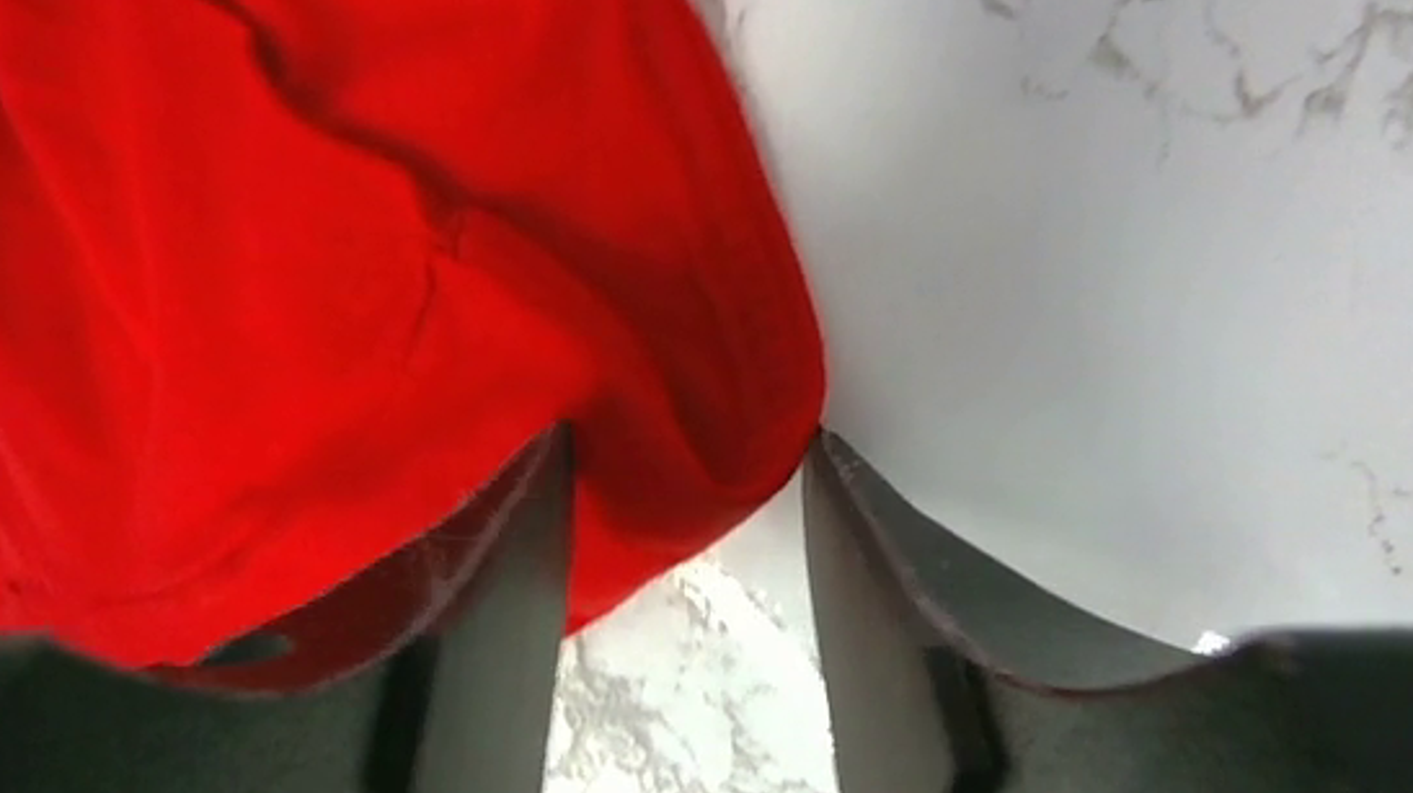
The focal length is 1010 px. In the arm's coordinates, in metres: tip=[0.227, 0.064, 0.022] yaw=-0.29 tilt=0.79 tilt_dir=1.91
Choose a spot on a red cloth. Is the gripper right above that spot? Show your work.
Red cloth: at (319, 158)
Where the gripper would land: (687, 458)
Error right in the image ≈ -0.074 m
Error up in the image ≈ 0.041 m
Image right, in the arm's axes = (cos(yaw), sin(yaw)) = (cos(-0.29), sin(-0.29)) = (0.958, -0.286)
Image up, in the arm's axes = (-sin(yaw), cos(yaw)) = (0.286, 0.958)
Move = error right × image right + error up × image up = -0.074 × (0.958, -0.286) + 0.041 × (0.286, 0.958) = (-0.059, 0.060) m
Target = tip + move = (0.227, 0.064) + (-0.059, 0.060) = (0.168, 0.124) m
Distance to move = √((-0.059)² + 0.060²) = 0.084 m
Lined up (within 0.02 m)? 0.084 ≥ 0.02, so no
